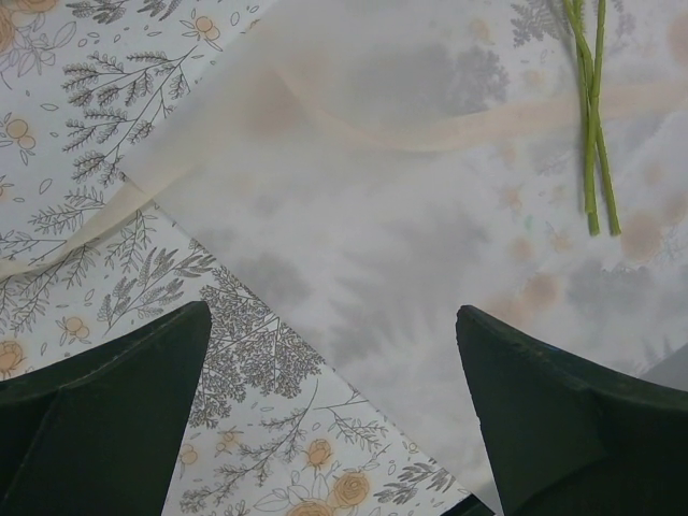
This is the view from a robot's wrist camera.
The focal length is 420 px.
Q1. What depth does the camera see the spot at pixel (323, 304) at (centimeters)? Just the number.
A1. 30.8

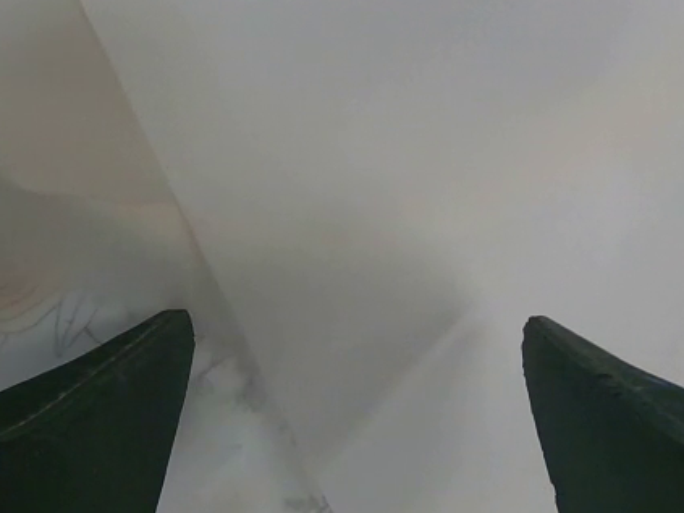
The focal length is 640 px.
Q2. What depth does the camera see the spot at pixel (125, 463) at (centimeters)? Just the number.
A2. 11.0

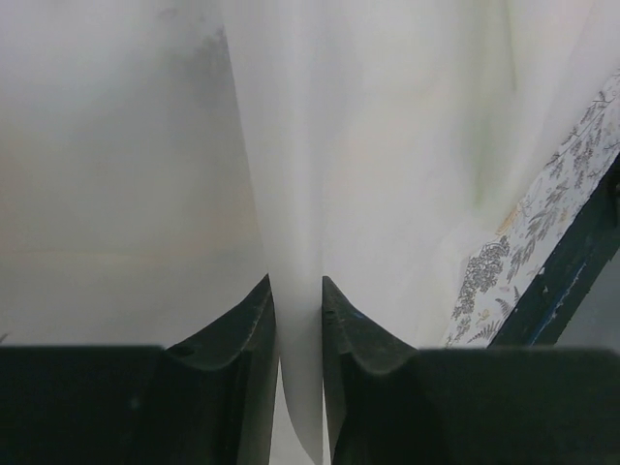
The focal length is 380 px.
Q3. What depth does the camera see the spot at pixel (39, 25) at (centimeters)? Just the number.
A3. 11.5

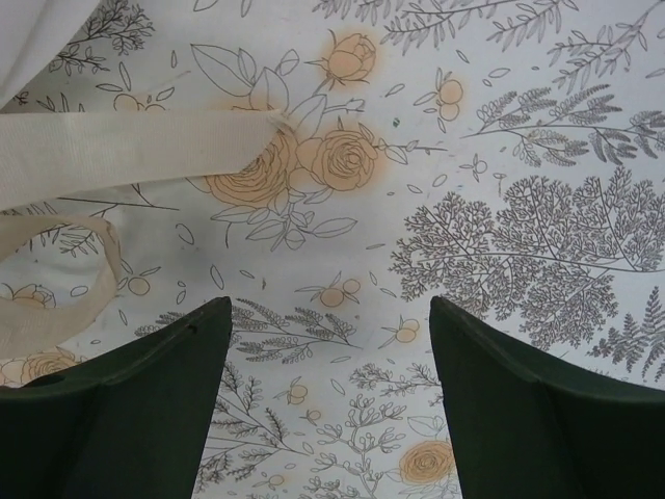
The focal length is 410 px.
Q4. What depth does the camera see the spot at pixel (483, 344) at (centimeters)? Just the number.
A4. 9.7

